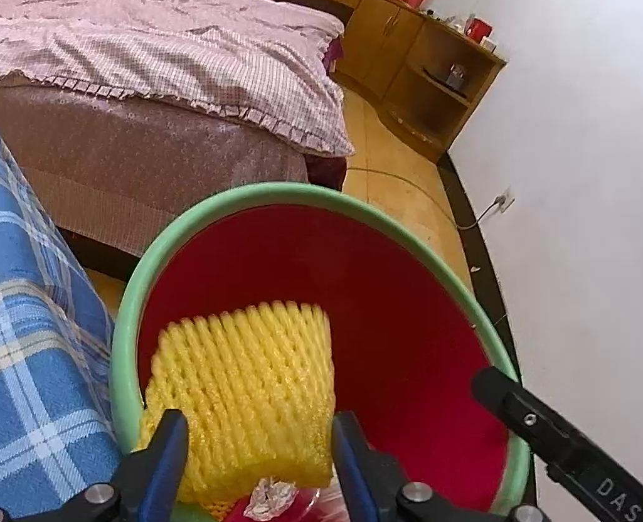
From the viewpoint of this photo, the spot at (317, 359) is 0.14m away.
In this image, the depth of the spot at (339, 300) is roughly 0.31m.
From the lens, the spot at (38, 272) is about 0.18m away.
Measured from the camera, the closer of the spot at (263, 199) and the spot at (138, 125) is the spot at (263, 199).
